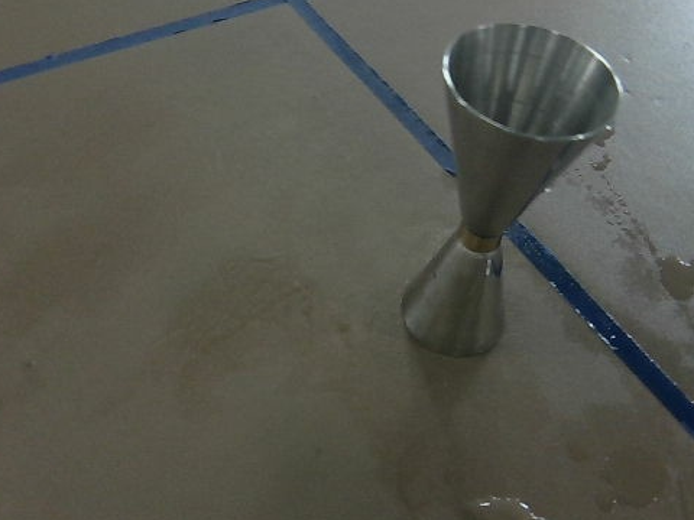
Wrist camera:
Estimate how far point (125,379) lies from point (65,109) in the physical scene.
15 cm
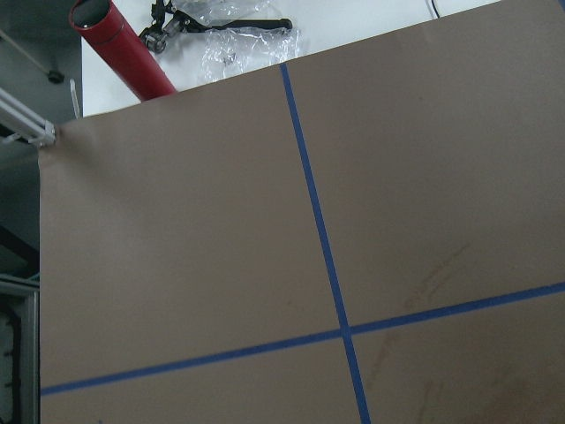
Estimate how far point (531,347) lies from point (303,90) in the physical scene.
43 cm
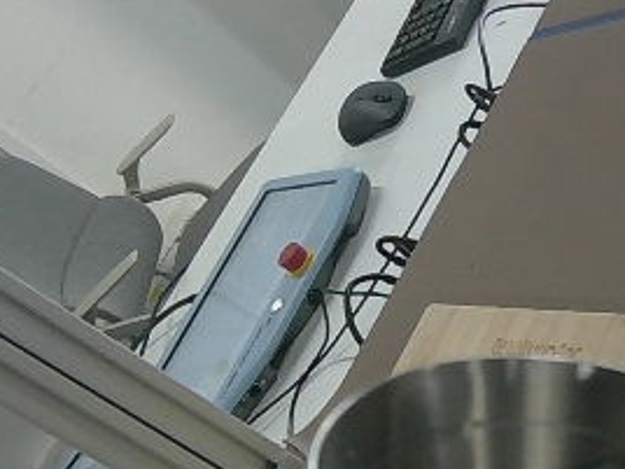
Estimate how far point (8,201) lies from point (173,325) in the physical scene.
126 cm
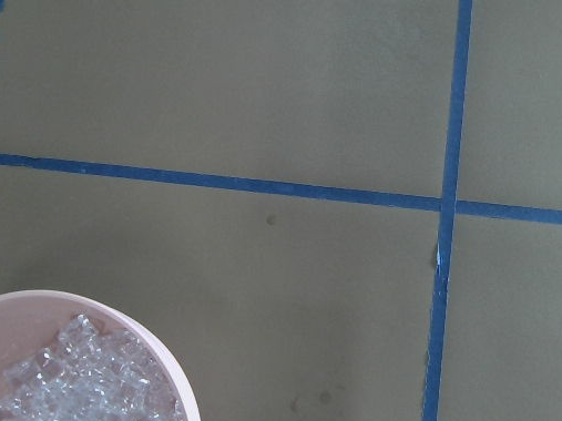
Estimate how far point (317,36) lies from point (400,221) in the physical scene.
16 cm
